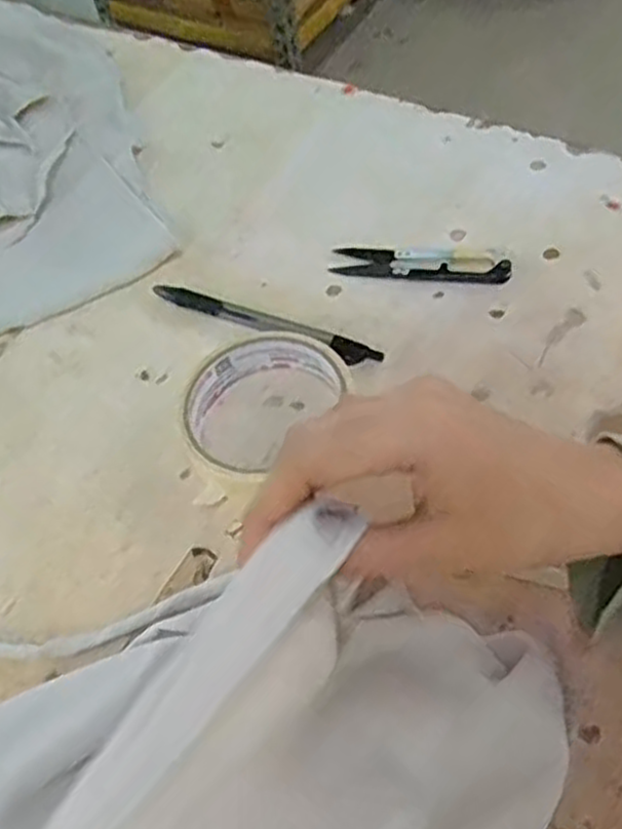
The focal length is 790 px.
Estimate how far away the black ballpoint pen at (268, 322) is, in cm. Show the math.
Opposite edges: (157, 285), (380, 362)
Physical size across the view ≈ 13.2 cm
Size in the image = √((380 − 157)² + (362 − 285)²) = 236 px
Distance = focal length × physical size / size in the image = 790 × 13.2 / 236 = 44.2 cm
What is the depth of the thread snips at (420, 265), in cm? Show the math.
Opposite edges: (331, 267), (511, 276)
Physical size across the view ≈ 10.5 cm
Size in the image = √((511 − 331)² + (276 − 267)²) = 180 px
Distance = focal length × physical size / size in the image = 790 × 10.5 / 180 = 46.1 cm
